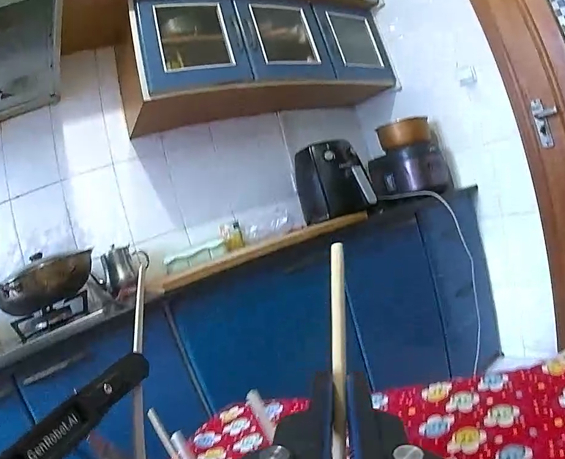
**Question:** What's the depth of the air fryer seen at x=332, y=181 in this frame?
**Answer:** about 1.28 m

**Question:** Is point x=293, y=343 or point x=104, y=92 the nearer one?
**Answer:** point x=293, y=343

**Question:** what is distance between point x=466, y=19 and the air fryer seen at x=332, y=181
**Answer:** about 0.89 m

**Question:** Camera distance of point x=543, y=292?
**Answer:** about 1.21 m

**Question:** I'd like to know the distance between point x=340, y=165 and point x=543, y=292.
**Answer:** about 0.95 m

**Question:** Kindly provide the distance between point x=293, y=343 and point x=313, y=179.
**Answer:** about 0.62 m

**Question:** how far apart point x=354, y=40 and point x=104, y=92
**Answer:** about 1.03 m

**Question:** please estimate depth for point x=340, y=165
**Answer:** about 1.30 m

